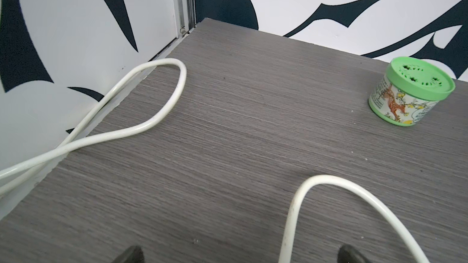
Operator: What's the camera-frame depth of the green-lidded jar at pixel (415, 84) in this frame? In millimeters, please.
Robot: Close to 220 millimeters.
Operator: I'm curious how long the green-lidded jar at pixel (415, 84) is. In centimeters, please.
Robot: About 8.3 centimeters.
